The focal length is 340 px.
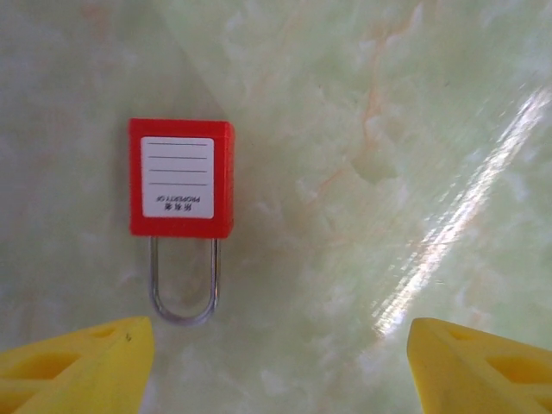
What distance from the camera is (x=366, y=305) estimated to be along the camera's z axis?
0.513 feet

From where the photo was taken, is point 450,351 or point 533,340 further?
point 533,340

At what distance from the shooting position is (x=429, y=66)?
0.470 feet

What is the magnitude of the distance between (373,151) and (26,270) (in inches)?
6.51

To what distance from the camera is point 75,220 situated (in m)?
0.151

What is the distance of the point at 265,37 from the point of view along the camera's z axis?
0.141 m

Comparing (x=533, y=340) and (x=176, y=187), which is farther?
(x=533, y=340)

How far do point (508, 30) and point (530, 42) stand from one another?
11mm

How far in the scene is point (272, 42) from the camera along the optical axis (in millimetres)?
142

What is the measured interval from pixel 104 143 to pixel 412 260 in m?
0.146

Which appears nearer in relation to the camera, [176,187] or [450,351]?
[450,351]

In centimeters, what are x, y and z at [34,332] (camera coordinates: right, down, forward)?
(-11.3, 5.9, 15.7)

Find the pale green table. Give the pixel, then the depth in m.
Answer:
[405, 112], 0.146 m

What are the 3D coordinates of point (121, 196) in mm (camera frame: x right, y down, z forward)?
(-68, -5, 149)

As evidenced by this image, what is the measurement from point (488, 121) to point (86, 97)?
174 millimetres

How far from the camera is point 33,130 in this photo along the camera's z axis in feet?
0.477

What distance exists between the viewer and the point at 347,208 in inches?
5.93

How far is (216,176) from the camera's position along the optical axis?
129 millimetres
